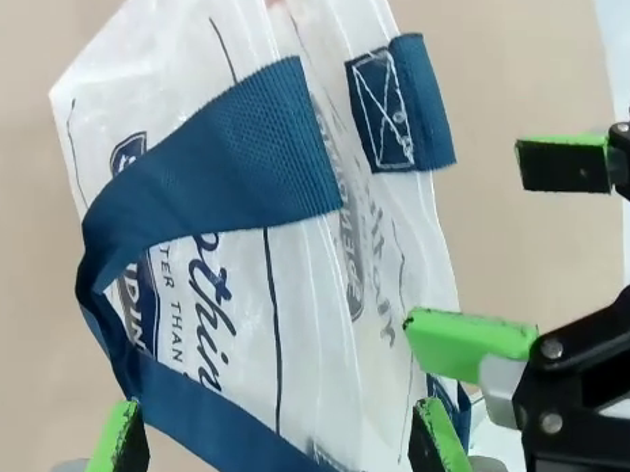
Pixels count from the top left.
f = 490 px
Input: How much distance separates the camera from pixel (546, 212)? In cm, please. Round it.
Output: It's about 55 cm away.
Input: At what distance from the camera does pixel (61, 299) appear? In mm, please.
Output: The depth is 360 mm.
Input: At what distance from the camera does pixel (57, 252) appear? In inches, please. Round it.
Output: Roughly 14 in.
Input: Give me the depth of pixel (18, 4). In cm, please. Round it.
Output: 31 cm or so.
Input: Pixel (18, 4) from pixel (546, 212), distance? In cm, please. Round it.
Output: Approximately 59 cm.
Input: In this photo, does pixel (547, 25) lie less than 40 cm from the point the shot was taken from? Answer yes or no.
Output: No.
